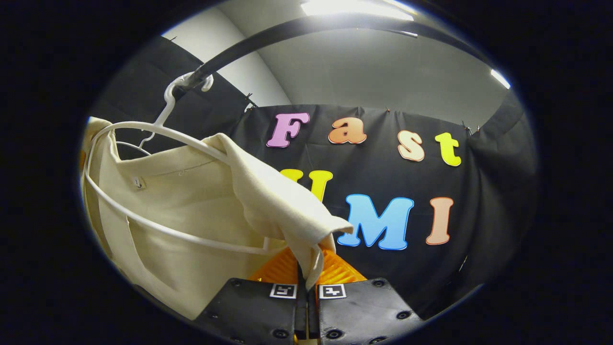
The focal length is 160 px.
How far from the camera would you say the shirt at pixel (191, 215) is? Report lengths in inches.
5.7
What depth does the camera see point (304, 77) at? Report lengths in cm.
204.3
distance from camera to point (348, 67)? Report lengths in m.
1.612
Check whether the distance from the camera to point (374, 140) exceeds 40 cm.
yes
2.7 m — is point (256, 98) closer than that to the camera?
yes
